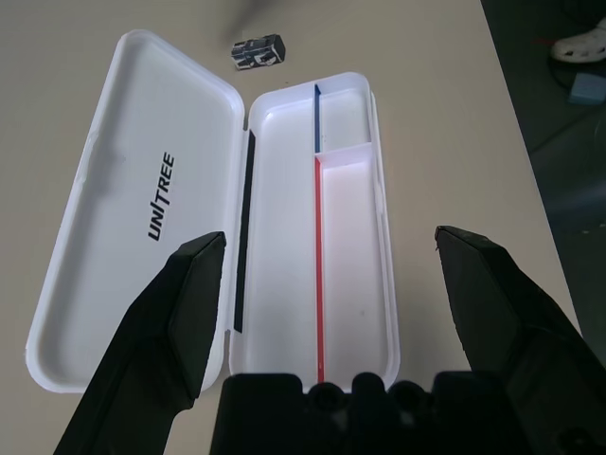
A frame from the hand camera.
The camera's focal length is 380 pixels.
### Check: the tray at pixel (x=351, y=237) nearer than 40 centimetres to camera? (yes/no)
Yes.

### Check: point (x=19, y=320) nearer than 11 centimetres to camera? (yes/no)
No.

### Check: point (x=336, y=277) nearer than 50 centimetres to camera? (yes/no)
Yes.

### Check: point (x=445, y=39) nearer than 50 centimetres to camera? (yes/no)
Yes.

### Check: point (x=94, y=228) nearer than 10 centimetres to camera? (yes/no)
No.

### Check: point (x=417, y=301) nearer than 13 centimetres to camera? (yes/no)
No.

